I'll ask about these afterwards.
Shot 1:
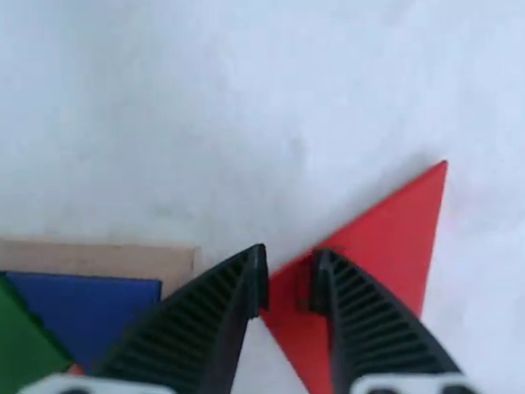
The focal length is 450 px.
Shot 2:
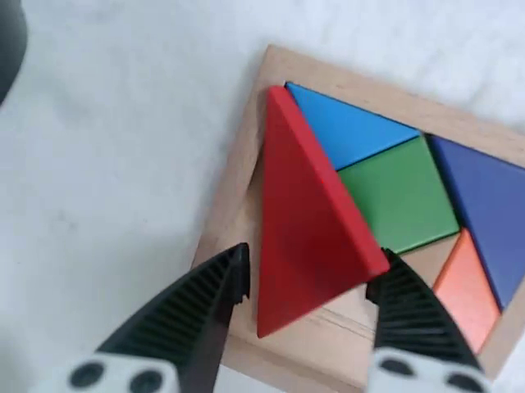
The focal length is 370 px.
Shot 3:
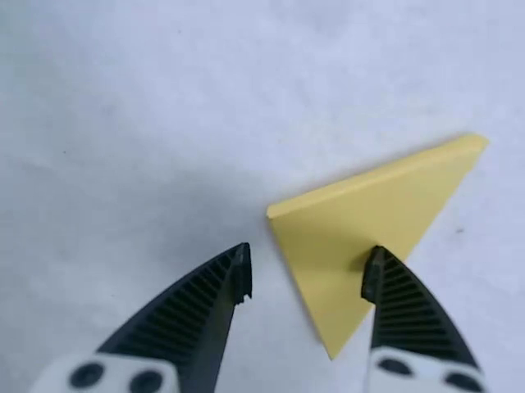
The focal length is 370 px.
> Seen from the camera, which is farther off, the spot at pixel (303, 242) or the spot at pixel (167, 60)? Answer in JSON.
{"answer": "spot at pixel (303, 242)"}
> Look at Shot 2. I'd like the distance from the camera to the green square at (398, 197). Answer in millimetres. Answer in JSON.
{"answer_mm": 125}
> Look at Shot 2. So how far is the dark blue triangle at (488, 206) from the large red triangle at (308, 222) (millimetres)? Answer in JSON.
{"answer_mm": 62}
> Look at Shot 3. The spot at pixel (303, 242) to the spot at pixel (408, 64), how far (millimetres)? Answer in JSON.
{"answer_mm": 68}
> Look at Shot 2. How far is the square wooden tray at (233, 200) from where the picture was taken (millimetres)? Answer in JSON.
{"answer_mm": 137}
